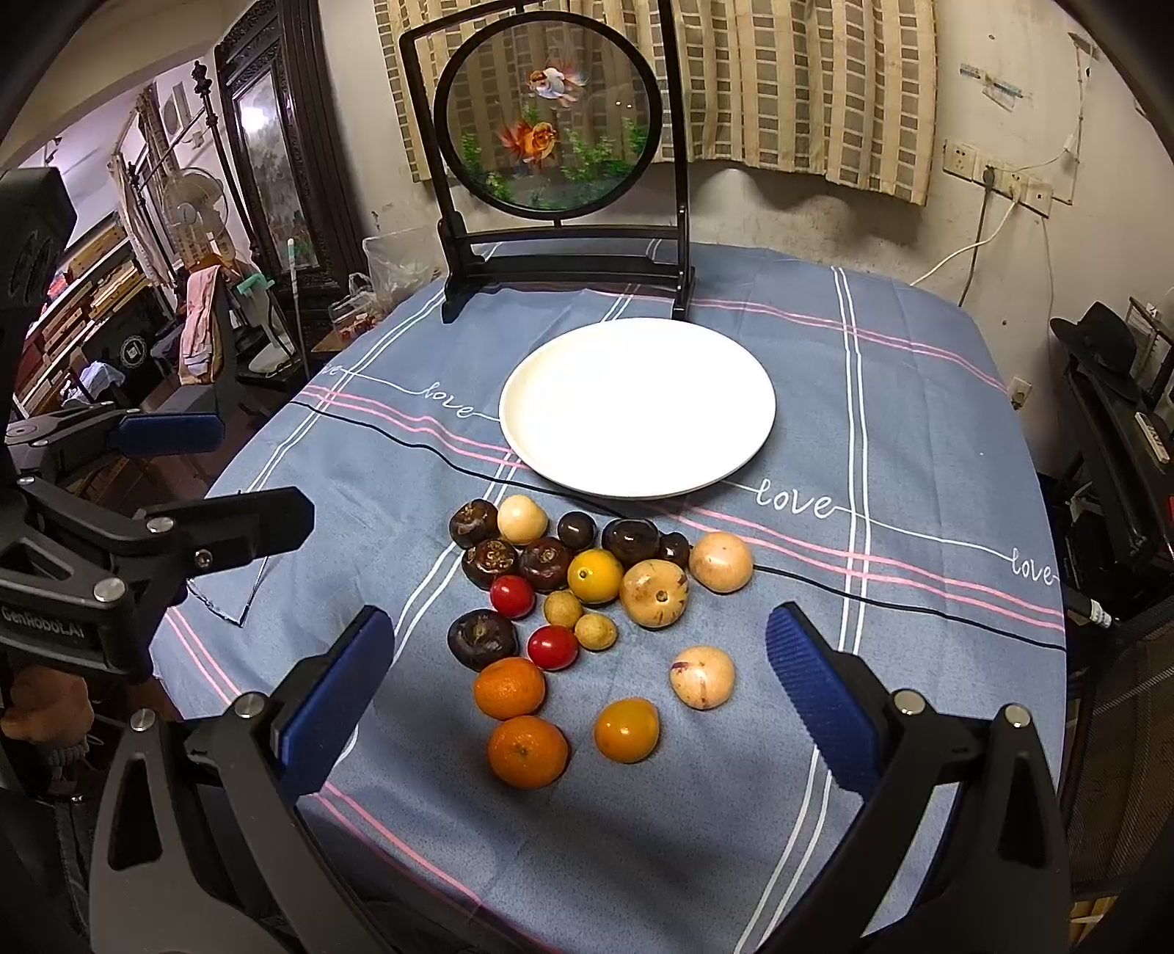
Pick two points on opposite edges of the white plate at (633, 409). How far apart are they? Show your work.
Physical span ≈ 25.5 cm
Edges: (499, 408), (775, 408)
Span in pixels = 775 - 499 = 276 px
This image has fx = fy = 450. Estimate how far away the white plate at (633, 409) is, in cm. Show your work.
Distance = focal length * physical span / span in pixels = 450 * 25.5 / 276 = 41.6 cm
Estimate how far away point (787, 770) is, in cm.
21.1
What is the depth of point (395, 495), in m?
0.40
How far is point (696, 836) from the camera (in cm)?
19.7
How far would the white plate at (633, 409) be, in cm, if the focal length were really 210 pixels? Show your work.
Distance = focal length * physical span / span in pixels = 210 * 25.5 / 276 = 19.4 cm
